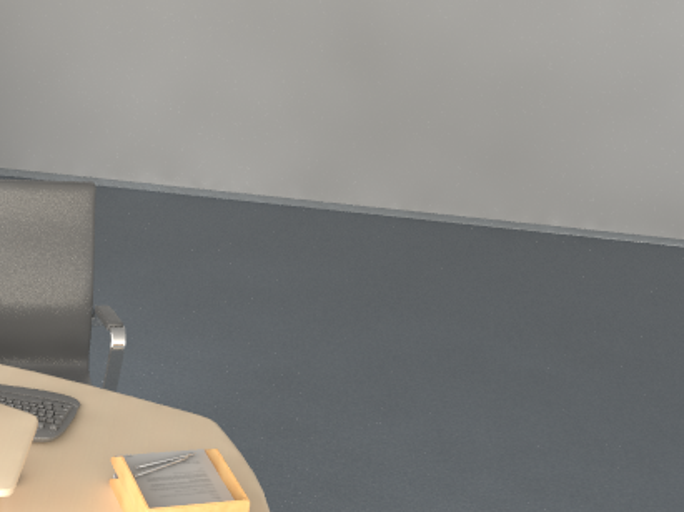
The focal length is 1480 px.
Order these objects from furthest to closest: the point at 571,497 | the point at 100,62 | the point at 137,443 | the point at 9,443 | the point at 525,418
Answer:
1. the point at 100,62
2. the point at 525,418
3. the point at 571,497
4. the point at 137,443
5. the point at 9,443

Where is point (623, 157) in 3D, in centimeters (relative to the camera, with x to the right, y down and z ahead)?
(141, -50, 754)

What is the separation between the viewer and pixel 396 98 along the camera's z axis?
740 cm

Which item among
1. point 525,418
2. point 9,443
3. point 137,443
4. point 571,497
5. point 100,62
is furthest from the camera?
point 100,62

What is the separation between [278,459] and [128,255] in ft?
6.23

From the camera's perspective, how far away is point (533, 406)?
5695 millimetres

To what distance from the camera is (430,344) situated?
6123mm

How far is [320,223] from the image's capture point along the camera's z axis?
7.36 m

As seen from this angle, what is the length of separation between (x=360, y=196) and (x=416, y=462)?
8.65 feet

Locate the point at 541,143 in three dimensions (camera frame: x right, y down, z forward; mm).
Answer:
(1002, -566, 7498)

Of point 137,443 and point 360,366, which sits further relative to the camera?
point 360,366

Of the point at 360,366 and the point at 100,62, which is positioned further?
the point at 100,62

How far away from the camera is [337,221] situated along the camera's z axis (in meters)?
7.41

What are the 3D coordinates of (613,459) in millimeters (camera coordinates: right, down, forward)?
(972, 733, 5368)

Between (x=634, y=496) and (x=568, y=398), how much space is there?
2.42ft

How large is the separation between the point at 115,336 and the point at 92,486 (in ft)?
2.45

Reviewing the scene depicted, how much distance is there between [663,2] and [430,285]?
6.09 ft

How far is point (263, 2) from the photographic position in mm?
7208

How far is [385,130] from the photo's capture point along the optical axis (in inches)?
294

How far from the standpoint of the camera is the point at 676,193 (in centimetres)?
761

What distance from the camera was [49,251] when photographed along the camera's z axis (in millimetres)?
4267

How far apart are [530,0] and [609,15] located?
399 mm

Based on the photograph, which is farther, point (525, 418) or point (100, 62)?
point (100, 62)
